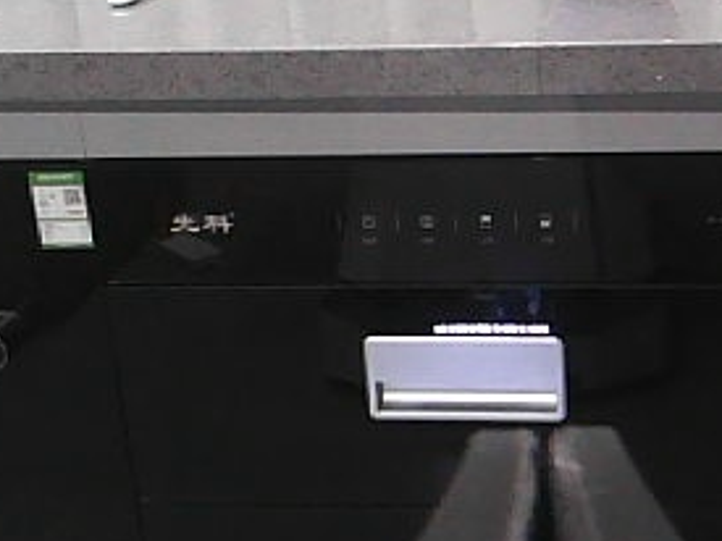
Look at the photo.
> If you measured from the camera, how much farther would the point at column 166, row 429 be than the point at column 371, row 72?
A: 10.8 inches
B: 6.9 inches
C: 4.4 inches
B
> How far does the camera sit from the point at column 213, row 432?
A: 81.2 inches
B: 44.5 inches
B
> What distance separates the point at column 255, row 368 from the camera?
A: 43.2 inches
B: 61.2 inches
A
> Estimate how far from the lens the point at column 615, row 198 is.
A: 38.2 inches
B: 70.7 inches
A
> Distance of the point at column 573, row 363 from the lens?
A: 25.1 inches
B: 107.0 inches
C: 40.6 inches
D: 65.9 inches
C
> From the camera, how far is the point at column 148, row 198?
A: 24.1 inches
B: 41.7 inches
B
